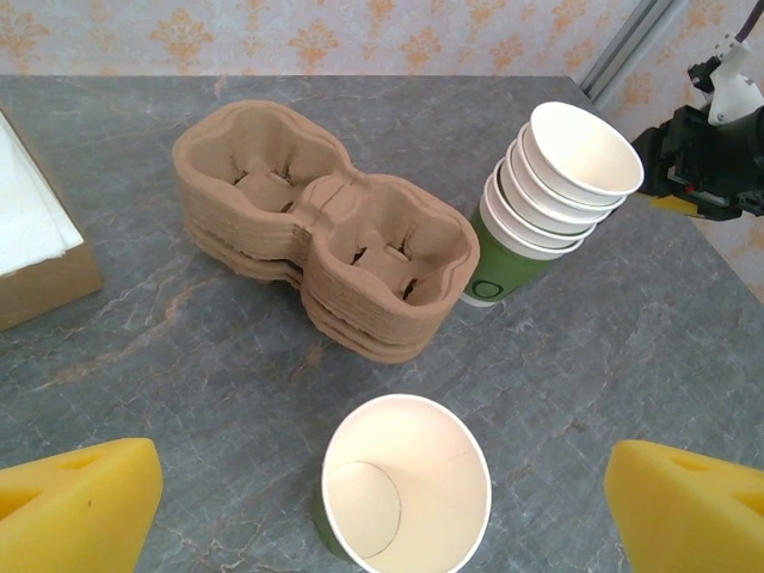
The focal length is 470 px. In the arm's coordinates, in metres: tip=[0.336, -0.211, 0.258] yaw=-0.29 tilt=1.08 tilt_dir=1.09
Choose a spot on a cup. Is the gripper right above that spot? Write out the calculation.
Cup: pixel (406, 476)
Spot straight below the gripper: (257, 557)
Gap right in the picture ≈ 0.085 m
Gap up in the picture ≈ 0.046 m
Picture right, in the arm's axes = (cos(yaw), sin(yaw)) = (cos(-0.29), sin(-0.29)) = (0.958, -0.286)
Picture up, in the arm's axes = (-sin(yaw), cos(yaw)) = (0.286, 0.958)
Move = gap right × picture right + gap up × picture up = 0.085 × (0.958, -0.286) + 0.046 × (0.286, 0.958) = (0.095, 0.020) m
New position = tip + move = (0.336, -0.211) + (0.095, 0.020) = (0.431, -0.191) m
Length of the move = √(0.095² + 0.020²) = 0.097 m
Lined up (within 0.02 m)? 0.097 ≥ 0.02, so no
